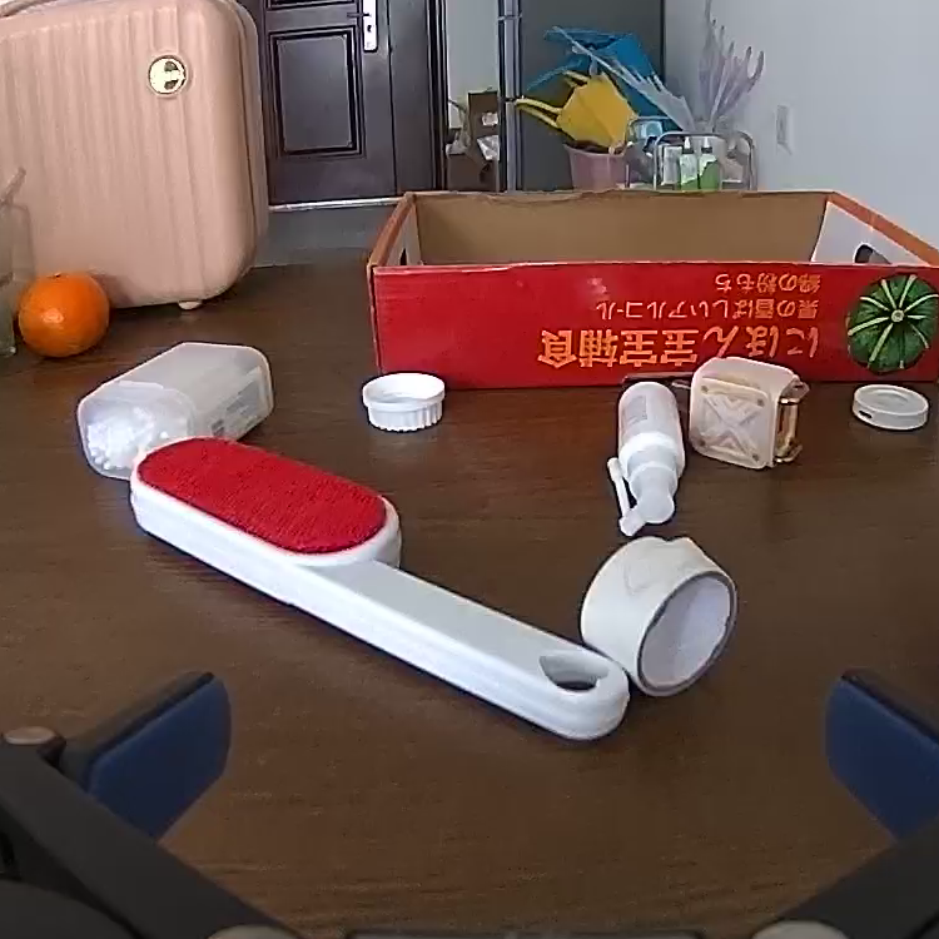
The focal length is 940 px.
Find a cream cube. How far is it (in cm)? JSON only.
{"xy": [745, 430], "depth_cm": 41.2}
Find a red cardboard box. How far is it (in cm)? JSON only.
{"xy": [664, 336], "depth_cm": 49.2}
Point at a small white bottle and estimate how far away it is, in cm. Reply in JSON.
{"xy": [647, 448], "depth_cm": 38.5}
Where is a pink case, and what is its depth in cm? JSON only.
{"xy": [75, 142], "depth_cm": 57.6}
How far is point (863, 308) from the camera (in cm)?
48.8
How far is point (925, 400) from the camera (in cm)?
46.2
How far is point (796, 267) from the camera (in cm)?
47.6
